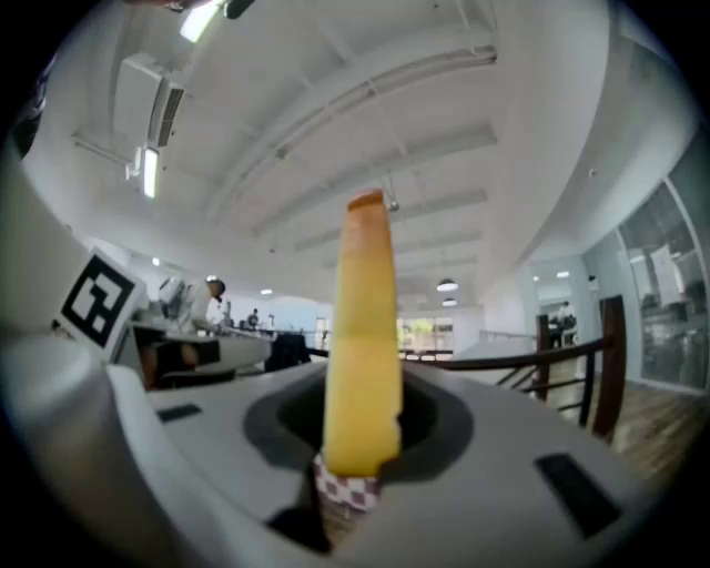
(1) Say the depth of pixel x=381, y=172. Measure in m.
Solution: ~2.306 metres.
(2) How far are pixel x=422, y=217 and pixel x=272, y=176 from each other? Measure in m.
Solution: ~3.157 metres.
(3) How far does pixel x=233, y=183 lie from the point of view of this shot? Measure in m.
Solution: ~2.219 metres.
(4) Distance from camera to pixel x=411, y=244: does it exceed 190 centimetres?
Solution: Yes.
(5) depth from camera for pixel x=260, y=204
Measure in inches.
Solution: ~121.0 inches.
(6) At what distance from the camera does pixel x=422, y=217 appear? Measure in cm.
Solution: ~352.9 centimetres.
